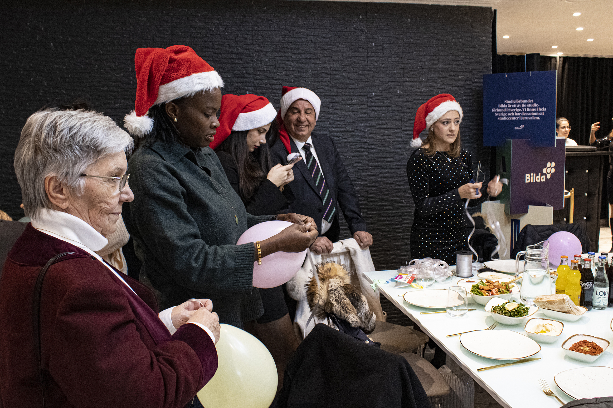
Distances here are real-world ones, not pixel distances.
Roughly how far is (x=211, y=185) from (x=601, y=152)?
546 centimetres

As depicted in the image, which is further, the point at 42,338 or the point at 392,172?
the point at 392,172

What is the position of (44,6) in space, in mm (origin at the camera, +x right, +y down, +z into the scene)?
(-1892, -1428, 3213)

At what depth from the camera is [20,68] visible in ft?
10.6

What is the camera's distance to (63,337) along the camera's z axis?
2.37 ft

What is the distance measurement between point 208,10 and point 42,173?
2.94 meters

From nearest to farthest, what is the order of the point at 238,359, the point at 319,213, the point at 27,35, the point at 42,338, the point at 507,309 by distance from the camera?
1. the point at 42,338
2. the point at 238,359
3. the point at 507,309
4. the point at 319,213
5. the point at 27,35

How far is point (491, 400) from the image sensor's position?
2535mm

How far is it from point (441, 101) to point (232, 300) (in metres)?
1.99

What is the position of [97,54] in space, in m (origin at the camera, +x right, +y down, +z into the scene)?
(-1.55, -1.11, 3.29)

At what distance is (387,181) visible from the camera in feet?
12.4

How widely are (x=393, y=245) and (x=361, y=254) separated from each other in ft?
4.37

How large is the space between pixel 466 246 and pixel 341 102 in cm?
159

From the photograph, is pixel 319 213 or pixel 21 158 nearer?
pixel 21 158

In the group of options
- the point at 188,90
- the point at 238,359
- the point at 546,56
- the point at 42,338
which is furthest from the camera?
the point at 546,56

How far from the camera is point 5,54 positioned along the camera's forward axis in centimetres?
321

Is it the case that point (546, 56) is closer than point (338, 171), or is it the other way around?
point (338, 171)

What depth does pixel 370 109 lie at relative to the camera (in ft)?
12.1

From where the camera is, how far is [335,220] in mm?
2870

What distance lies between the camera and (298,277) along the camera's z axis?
7.81 ft

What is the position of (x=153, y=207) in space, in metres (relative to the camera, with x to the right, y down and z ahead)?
(-0.46, 0.01, 1.33)

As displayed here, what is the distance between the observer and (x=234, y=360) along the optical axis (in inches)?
47.6

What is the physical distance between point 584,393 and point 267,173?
1.71 meters
